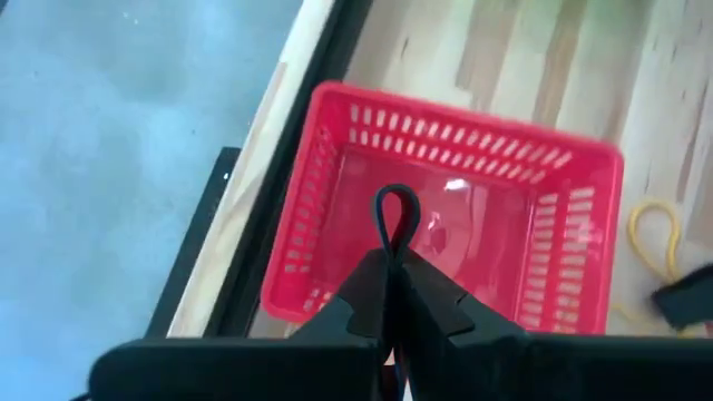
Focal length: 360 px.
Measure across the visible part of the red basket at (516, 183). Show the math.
Real size ≈ 14.8 cm
Edge pixels: (287, 196), (612, 264)
Apparent size = √((612 − 287)² + (264 − 196)²) = 332 px
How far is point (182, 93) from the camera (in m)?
1.117
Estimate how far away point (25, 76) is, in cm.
112.8
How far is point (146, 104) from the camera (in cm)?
111.3
